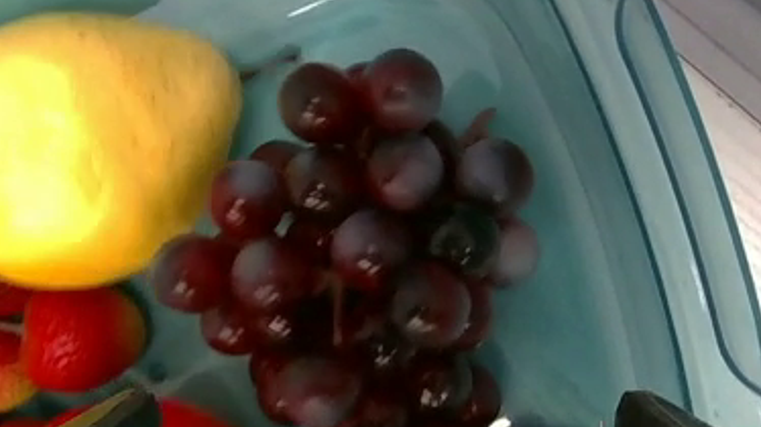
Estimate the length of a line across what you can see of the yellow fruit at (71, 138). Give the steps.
True size ≈ 7.5 cm
Edge pixels: (27, 285), (109, 17)
Apparent size = √((109 − 27)² + (285 − 17)²) = 280 px
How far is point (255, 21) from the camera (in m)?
0.249
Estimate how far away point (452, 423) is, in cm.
21.3
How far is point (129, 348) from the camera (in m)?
0.261
